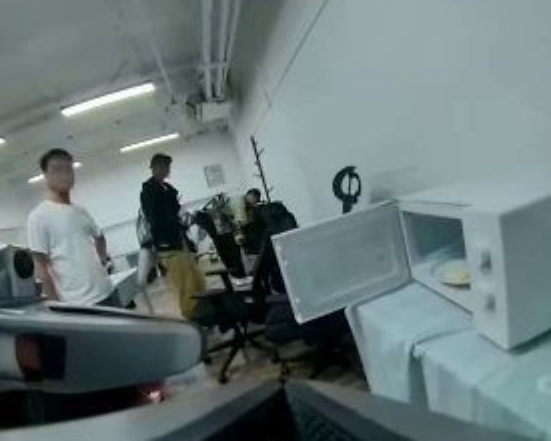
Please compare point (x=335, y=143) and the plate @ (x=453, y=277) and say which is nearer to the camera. It looks like the plate @ (x=453, y=277) is nearer.
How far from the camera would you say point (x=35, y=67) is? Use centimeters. Somewhere near 299.4 centimeters.
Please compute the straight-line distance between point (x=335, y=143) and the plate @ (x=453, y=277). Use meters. Best guess: 1.503 meters.
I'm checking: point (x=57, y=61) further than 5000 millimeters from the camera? no
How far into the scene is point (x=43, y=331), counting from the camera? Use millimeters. Its depth is about 106 millimeters.
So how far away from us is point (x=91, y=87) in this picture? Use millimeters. Roughly 3892 millimeters.
